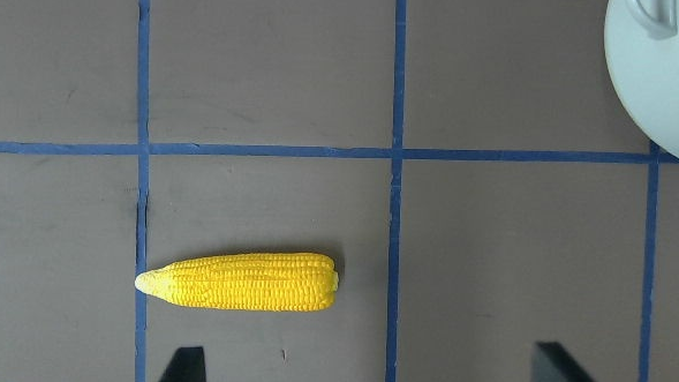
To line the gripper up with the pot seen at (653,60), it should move 23.6 cm to the right and 11.1 cm up.
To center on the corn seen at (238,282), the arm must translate left.
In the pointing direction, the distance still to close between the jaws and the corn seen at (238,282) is 29.8 cm.
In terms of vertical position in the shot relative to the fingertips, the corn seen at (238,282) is further up.
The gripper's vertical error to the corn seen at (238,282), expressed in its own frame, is 7.6 cm down.
